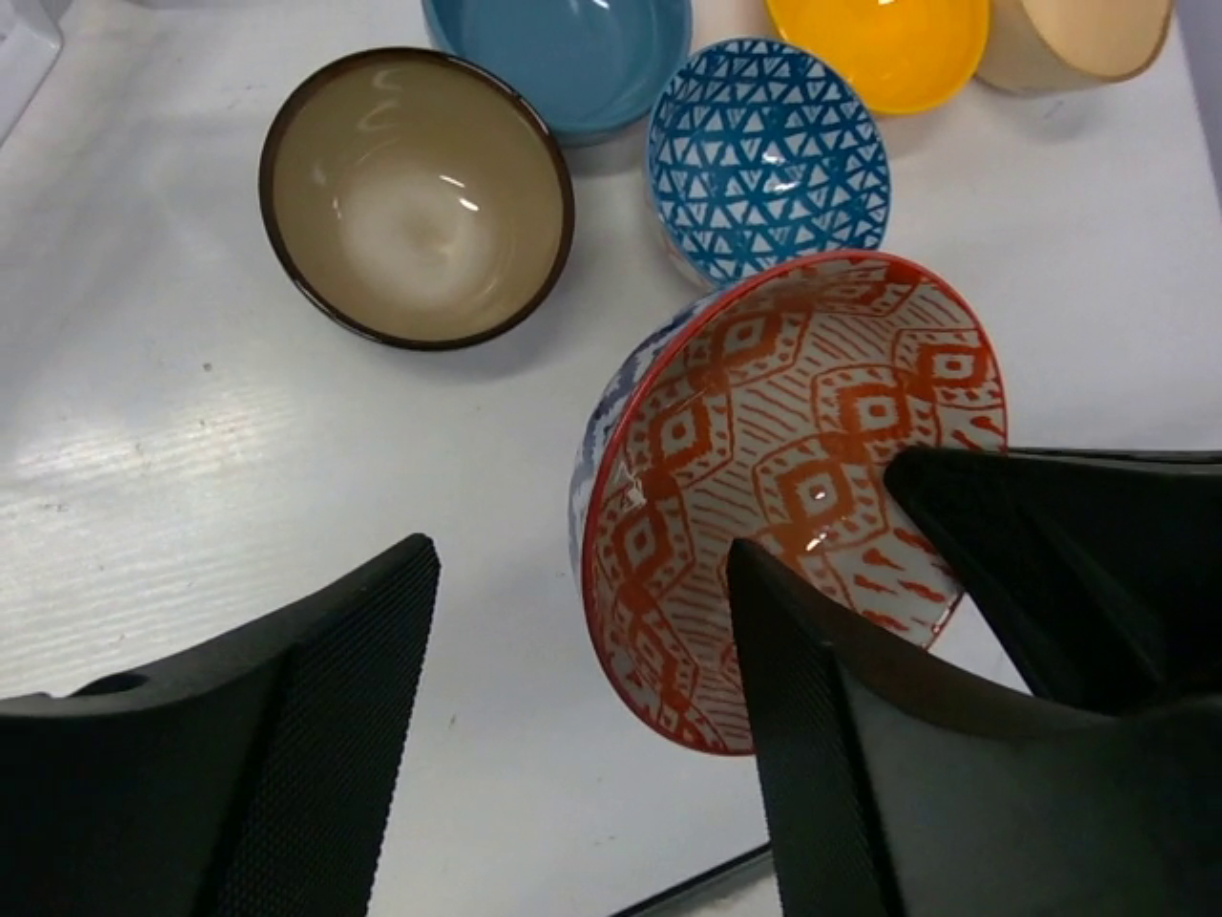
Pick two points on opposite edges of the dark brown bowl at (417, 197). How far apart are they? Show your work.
Actual size ~ 11.2 cm
Opposite edges: (285, 101), (544, 296)
Size in the image = sqrt((544 - 285)**2 + (296 - 101)**2) = 324 px
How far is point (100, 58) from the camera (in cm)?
29.5
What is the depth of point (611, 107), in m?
0.341
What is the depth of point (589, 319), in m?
0.349
